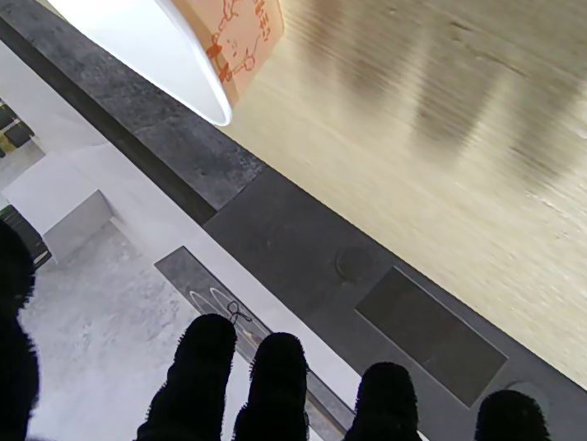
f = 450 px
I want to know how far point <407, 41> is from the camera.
About 17.6 centimetres.
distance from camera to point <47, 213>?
About 45.2 centimetres.
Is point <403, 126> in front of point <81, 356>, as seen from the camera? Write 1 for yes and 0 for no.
1
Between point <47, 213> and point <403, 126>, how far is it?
About 39.1 centimetres.
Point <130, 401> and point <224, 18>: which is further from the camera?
Point <130, 401>.
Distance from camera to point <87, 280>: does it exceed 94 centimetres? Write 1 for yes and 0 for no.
0
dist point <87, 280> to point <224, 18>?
About 34.1 centimetres.
